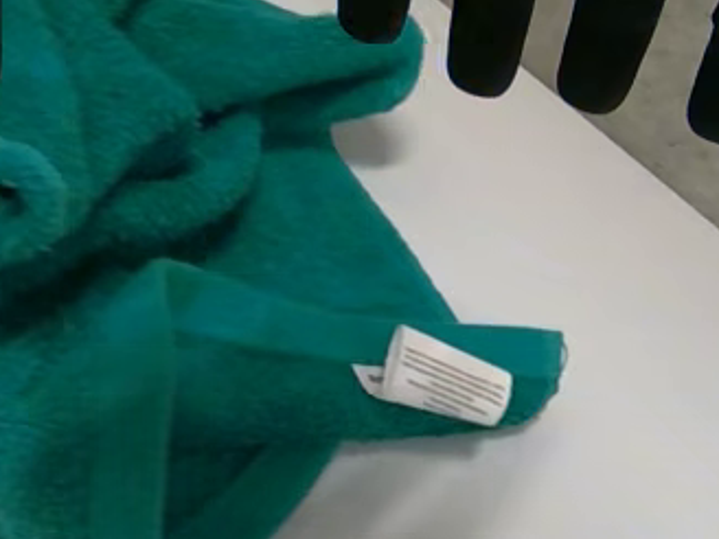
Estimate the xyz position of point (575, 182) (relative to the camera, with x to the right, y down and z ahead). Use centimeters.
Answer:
(14.0, -5.5, 57.0)

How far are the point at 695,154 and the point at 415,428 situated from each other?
433 mm

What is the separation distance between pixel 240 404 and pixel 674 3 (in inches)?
19.86

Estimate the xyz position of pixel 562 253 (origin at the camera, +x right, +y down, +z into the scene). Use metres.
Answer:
(0.112, -0.008, 0.482)

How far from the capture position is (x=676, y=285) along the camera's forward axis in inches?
20.74

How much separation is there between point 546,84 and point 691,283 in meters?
0.218

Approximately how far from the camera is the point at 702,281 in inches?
21.69

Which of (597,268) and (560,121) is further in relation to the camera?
(560,121)

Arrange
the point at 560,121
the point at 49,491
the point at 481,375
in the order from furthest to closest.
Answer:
the point at 560,121 > the point at 481,375 > the point at 49,491

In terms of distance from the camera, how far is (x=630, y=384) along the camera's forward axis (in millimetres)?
411

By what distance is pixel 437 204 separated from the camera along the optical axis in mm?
456

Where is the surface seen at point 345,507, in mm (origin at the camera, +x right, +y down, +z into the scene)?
(-4, 75, 267)

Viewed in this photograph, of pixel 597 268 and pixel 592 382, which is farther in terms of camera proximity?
pixel 597 268

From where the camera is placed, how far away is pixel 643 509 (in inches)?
13.41

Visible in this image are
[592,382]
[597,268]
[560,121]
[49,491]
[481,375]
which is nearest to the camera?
[49,491]

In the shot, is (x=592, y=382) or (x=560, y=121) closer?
(x=592, y=382)

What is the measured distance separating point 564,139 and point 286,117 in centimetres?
29.7

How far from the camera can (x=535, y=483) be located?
32.1 centimetres

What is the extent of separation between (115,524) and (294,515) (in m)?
0.067

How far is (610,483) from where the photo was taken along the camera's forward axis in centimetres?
34.3

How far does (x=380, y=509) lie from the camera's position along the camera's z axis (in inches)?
10.74

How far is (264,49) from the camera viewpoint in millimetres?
362

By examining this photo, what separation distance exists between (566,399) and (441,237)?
4.13 inches
